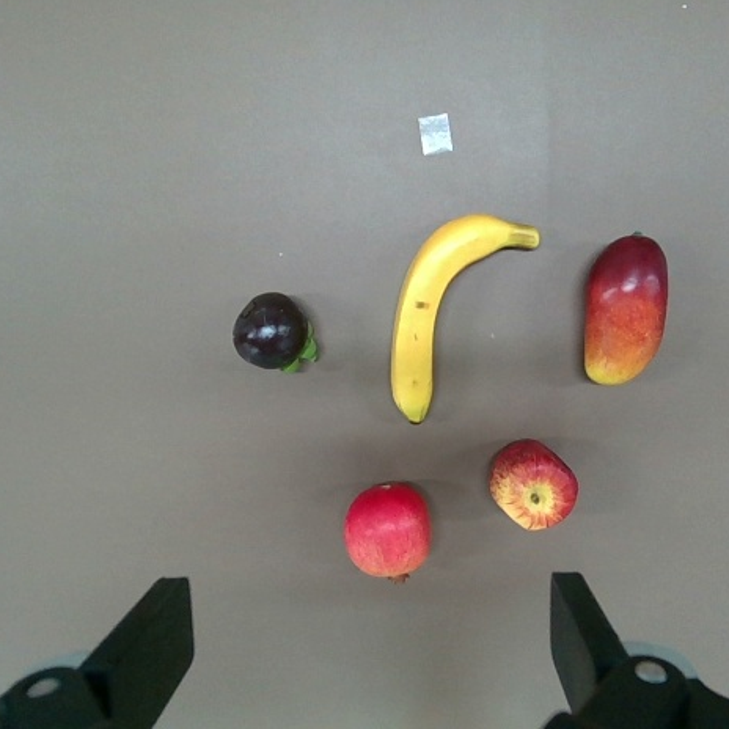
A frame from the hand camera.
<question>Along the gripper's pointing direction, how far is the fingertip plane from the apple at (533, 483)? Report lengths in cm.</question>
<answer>31.9 cm</answer>
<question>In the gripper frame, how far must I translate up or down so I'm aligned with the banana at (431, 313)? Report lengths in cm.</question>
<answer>7.0 cm up</answer>
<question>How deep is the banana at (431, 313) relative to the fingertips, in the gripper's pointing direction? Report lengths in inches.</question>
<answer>13.3 in</answer>
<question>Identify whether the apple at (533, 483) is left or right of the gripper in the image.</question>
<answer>right</answer>
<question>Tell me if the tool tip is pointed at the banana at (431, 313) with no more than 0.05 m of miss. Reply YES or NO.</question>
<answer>NO</answer>
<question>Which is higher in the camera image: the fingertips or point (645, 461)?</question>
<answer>point (645, 461)</answer>
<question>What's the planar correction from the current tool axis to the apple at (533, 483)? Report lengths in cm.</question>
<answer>10.6 cm right, then 6.6 cm down</answer>
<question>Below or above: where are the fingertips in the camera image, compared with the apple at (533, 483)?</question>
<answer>below</answer>
